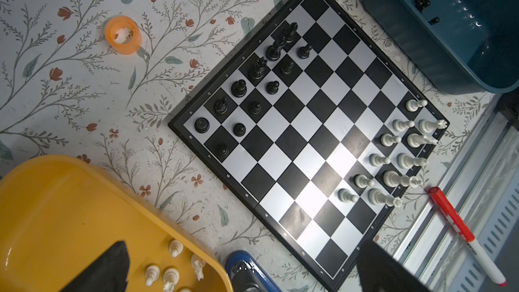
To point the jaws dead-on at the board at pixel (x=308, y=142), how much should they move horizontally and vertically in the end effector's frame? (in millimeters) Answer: 89 mm to the right and 73 mm down
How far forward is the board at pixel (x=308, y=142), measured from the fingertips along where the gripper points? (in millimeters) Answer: ~197 mm
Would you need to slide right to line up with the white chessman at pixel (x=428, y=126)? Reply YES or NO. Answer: YES
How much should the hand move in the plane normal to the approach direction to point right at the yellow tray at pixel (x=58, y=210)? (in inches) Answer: 8.1 in to the left and 4.6 in down
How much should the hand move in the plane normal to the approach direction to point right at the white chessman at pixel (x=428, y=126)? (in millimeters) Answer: 263 mm to the right and 66 mm down
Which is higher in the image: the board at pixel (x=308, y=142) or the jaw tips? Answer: the board at pixel (x=308, y=142)
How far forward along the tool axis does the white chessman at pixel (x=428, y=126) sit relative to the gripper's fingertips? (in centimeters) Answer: ~22.3 cm
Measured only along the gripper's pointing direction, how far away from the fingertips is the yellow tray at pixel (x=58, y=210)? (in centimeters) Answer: ~13.4 cm
